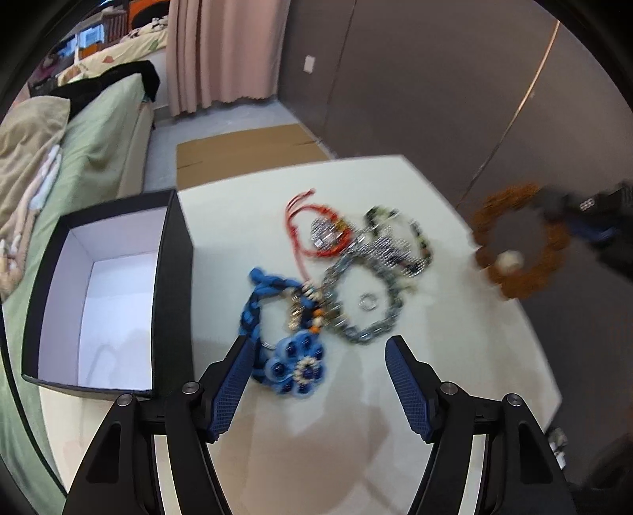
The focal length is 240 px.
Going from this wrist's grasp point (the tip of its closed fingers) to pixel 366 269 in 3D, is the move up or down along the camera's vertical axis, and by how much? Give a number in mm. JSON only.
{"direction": "up", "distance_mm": 39}

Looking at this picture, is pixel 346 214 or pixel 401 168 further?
pixel 401 168

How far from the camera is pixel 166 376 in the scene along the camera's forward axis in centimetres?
8.1

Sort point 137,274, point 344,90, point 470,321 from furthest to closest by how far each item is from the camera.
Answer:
point 344,90
point 470,321
point 137,274

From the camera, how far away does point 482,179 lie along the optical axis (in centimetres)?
46.0

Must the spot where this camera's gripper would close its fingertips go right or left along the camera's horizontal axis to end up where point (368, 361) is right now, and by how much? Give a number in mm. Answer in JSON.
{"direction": "right", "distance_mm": 32}

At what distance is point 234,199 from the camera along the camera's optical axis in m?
0.198

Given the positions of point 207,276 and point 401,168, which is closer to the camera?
point 207,276

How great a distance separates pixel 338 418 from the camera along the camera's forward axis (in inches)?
4.94

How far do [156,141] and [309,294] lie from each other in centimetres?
138.2

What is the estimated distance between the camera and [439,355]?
154 mm

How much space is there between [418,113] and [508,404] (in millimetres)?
739

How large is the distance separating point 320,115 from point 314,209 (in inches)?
41.18

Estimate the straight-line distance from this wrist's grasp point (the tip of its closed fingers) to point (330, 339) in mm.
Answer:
22

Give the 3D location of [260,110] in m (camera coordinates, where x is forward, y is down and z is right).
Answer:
(1.219, -1.013, -0.359)

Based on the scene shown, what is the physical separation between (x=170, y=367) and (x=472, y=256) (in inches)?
10.10

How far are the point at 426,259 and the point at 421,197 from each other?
91 millimetres

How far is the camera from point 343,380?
5.44 inches

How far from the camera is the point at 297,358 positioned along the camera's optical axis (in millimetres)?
126

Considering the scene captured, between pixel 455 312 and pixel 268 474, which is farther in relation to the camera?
pixel 455 312

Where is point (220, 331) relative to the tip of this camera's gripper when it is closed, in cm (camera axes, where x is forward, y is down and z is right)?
(1.0, 0.0, -6.1)

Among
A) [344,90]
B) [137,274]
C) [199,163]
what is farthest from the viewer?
[199,163]

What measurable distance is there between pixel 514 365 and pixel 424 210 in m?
0.178

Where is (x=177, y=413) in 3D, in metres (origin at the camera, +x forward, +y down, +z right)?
(0.058, 0.043, -0.045)

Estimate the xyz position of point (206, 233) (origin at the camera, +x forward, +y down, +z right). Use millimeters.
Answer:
(176, -33, -88)

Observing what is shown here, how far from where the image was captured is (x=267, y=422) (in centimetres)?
11.8

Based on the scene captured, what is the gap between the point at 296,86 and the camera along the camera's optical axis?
3.489 feet
